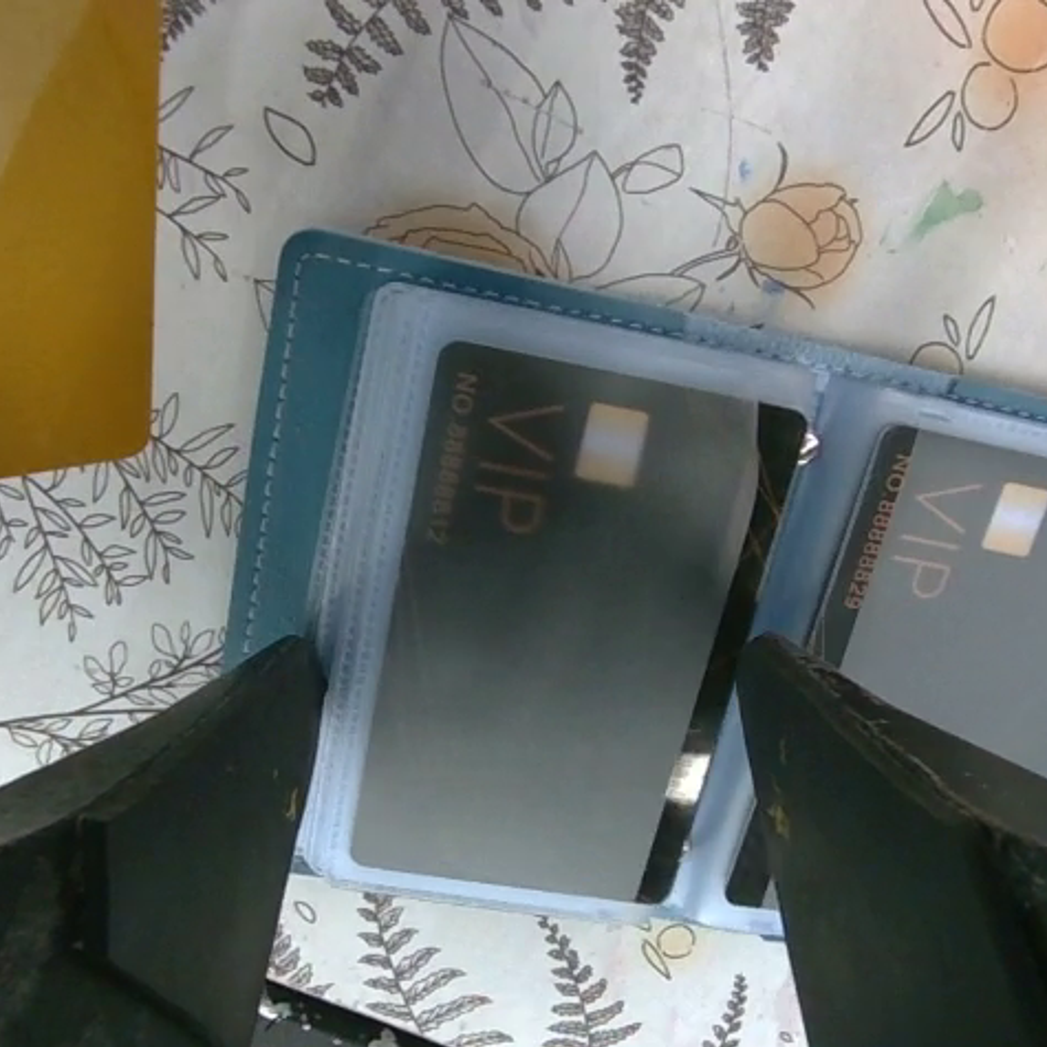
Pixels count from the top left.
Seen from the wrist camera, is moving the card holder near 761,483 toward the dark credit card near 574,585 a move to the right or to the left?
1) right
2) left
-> 2)
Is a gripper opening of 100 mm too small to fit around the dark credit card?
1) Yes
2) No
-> 2)
